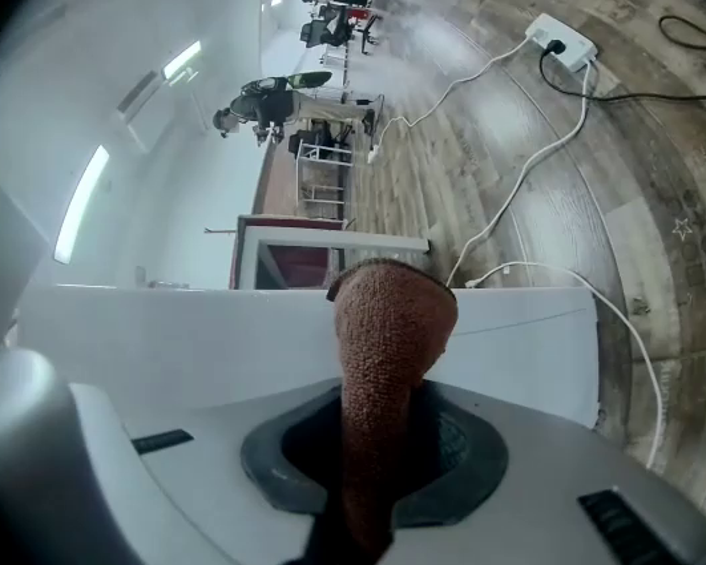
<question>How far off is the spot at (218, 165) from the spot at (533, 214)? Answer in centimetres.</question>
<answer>Best guess: 395.1 centimeters.</answer>
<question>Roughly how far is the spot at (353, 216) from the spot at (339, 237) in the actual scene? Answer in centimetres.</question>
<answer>180.3 centimeters or so.</answer>
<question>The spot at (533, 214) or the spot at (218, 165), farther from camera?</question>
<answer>Probably the spot at (218, 165).</answer>
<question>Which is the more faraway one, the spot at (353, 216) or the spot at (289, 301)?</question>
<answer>The spot at (353, 216) is deeper.</answer>
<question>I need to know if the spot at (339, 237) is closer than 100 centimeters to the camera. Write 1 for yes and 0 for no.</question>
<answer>1</answer>
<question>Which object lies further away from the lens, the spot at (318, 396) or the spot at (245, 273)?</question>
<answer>The spot at (245, 273), it's more distant.</answer>
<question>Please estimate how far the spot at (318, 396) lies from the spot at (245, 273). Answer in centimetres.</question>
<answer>That's roughly 66.1 centimeters.</answer>
